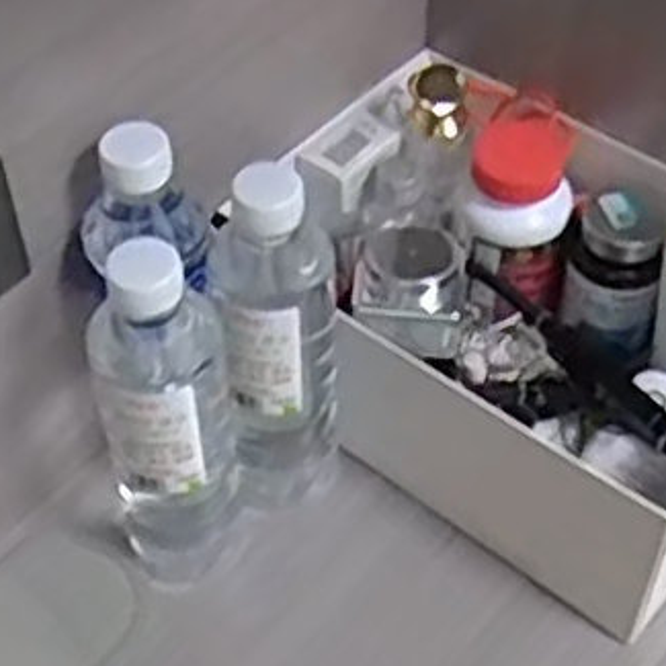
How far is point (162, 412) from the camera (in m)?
0.595
